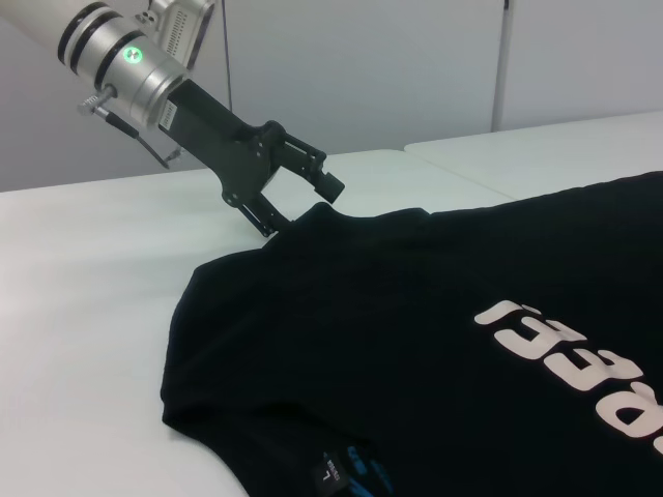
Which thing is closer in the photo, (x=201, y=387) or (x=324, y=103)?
(x=201, y=387)

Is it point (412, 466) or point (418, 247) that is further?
point (418, 247)

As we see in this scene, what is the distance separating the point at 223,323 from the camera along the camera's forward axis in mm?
411

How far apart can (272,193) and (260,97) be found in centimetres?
26.5

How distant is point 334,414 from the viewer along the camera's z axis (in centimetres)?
32.8

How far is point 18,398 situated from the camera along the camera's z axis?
34.8 cm

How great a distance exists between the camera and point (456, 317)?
1.395ft

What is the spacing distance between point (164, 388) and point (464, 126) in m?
0.76

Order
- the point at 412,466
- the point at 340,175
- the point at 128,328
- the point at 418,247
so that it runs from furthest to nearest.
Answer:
the point at 340,175
the point at 418,247
the point at 128,328
the point at 412,466

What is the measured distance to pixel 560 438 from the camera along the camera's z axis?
0.31 m

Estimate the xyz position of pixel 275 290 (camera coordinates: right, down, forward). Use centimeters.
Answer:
(-4.5, 2.9, 45.3)

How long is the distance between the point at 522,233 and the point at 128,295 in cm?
33.8

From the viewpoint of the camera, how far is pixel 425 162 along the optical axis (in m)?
0.81

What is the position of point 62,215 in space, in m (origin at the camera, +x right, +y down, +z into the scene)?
(-0.268, -0.033, 0.617)

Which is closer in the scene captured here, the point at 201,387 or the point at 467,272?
the point at 201,387

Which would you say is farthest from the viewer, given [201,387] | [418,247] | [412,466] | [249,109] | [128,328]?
[249,109]

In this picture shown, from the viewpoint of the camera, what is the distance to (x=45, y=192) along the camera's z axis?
686 millimetres

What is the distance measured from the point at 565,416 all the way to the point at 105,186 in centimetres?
55.5

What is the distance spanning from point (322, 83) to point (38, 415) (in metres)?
0.68

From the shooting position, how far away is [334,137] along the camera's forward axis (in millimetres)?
949

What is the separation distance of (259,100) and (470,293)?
55.0cm

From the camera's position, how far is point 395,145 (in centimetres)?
97.7

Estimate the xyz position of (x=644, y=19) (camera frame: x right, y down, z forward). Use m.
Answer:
(0.480, -0.361, 0.989)
